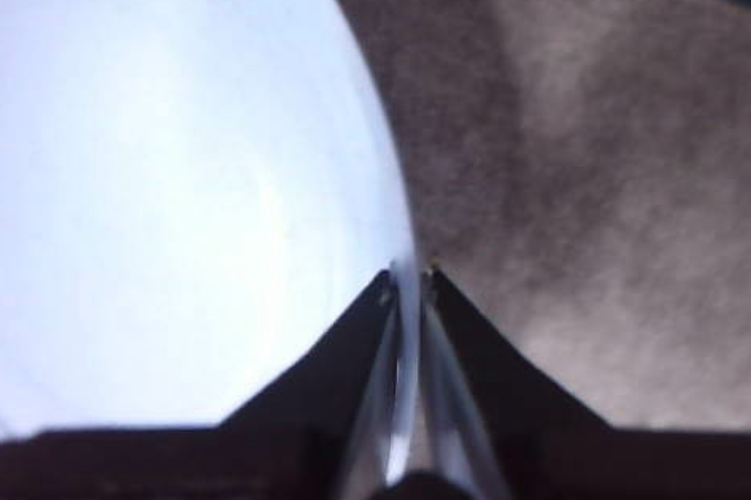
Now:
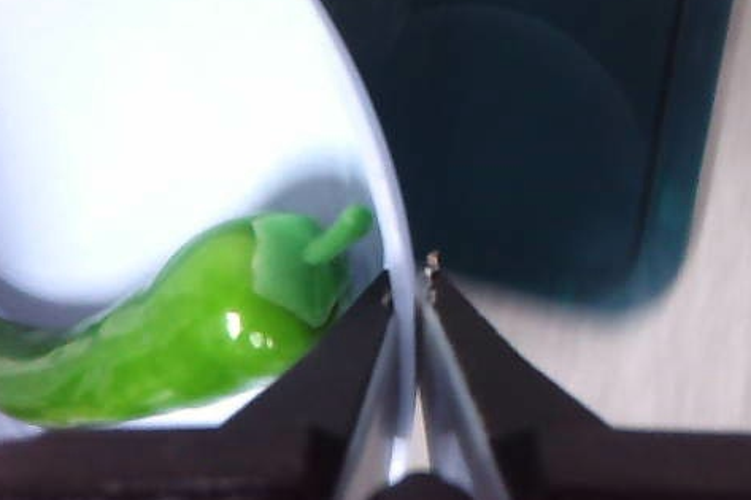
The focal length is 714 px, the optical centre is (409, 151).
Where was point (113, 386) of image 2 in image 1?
out of view
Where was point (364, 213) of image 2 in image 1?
moved
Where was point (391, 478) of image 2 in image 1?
moved
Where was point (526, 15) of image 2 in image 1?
out of view
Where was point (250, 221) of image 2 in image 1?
out of view
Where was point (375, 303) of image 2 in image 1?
on the gripper
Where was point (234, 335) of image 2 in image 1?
out of view
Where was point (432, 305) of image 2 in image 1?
on the gripper
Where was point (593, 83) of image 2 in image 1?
out of view
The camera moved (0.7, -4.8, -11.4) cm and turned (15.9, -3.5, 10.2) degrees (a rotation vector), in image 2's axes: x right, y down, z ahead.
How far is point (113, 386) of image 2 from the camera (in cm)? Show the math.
In image 1: out of view, so can't triangulate
Estimated depth ≈ 14.2 cm
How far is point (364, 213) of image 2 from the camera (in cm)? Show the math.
In image 1: it moved, so can't triangulate
Estimated depth ≈ 13.3 cm
